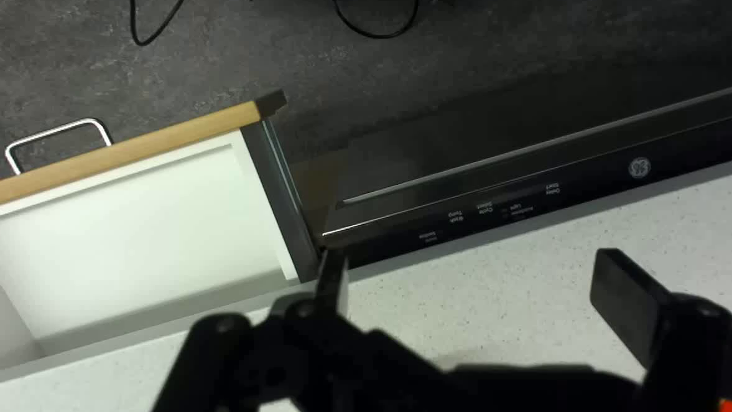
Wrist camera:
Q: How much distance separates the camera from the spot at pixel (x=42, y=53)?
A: 116.5 centimetres
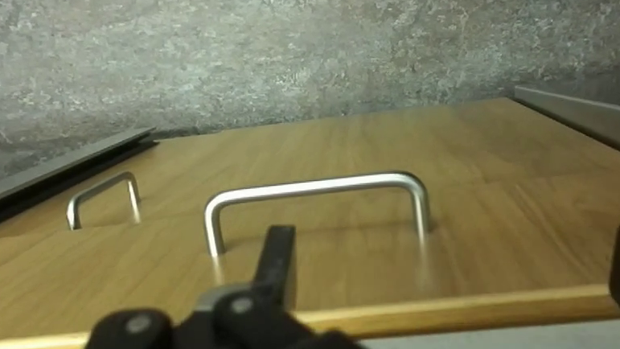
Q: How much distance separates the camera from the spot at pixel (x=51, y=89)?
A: 107.5 centimetres
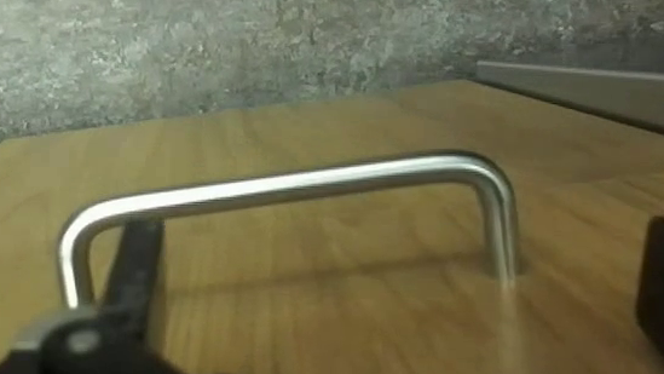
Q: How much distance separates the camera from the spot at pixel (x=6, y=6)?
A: 89.6 centimetres
